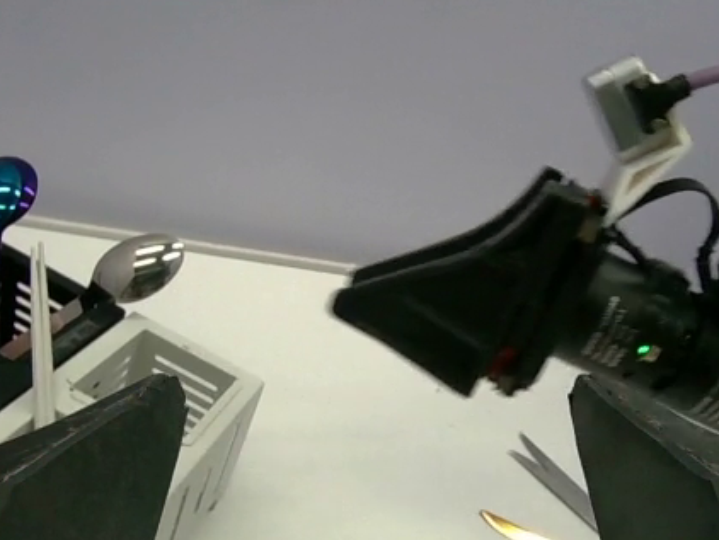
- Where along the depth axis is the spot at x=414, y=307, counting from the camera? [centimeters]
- About 30.7 cm
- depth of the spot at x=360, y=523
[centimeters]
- About 55.3 cm
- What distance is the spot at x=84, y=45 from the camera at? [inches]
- About 26.2 in
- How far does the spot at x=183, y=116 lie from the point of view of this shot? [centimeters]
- About 72.9 cm
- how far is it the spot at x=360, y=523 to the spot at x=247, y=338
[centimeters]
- About 23.5 cm
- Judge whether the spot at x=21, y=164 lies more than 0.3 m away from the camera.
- Yes
